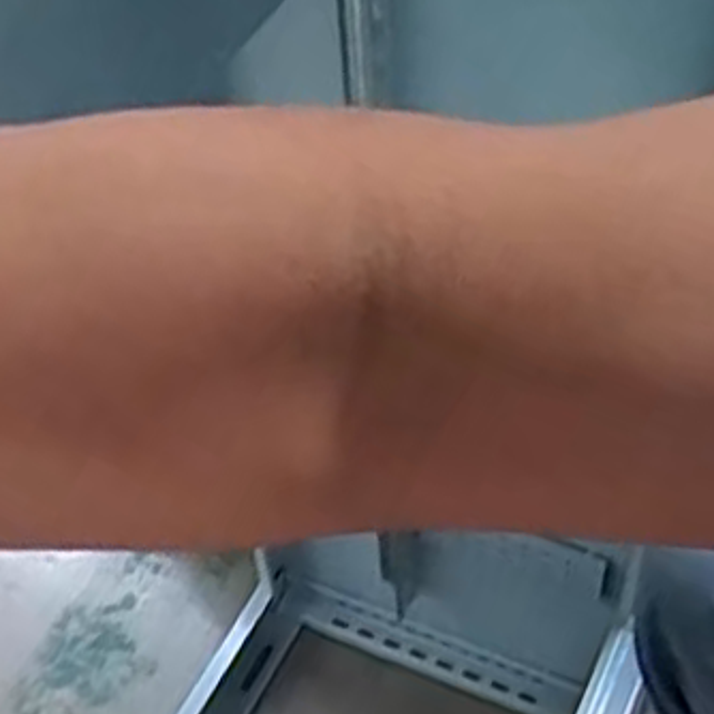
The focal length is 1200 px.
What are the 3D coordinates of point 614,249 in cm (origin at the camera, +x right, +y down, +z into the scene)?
(4.5, -1.9, 21.6)

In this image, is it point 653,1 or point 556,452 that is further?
point 653,1

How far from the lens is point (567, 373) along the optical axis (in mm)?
219

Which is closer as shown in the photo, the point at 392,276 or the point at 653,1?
the point at 392,276

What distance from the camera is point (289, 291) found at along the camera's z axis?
0.728 feet

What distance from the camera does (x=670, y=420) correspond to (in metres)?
0.215

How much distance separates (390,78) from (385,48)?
0.061 feet

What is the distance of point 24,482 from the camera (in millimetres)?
231

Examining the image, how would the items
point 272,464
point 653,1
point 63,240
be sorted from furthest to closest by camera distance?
1. point 653,1
2. point 272,464
3. point 63,240

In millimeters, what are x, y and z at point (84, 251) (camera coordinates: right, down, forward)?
(-48, -19, 213)

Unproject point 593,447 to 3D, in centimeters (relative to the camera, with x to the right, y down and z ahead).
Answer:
(4.4, 1.7, 22.5)

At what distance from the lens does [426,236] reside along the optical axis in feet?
0.730

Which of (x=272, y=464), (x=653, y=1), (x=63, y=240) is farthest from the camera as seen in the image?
(x=653, y=1)

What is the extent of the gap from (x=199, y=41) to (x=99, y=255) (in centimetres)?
33.1

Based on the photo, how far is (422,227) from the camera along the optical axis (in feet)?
0.730

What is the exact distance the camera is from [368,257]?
0.730 ft

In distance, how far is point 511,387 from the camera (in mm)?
224

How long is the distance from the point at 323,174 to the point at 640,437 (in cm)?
7.6

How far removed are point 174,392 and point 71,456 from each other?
0.94 inches

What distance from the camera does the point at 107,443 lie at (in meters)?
0.227

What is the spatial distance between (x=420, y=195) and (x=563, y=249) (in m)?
0.028

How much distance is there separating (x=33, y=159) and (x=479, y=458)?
0.101m
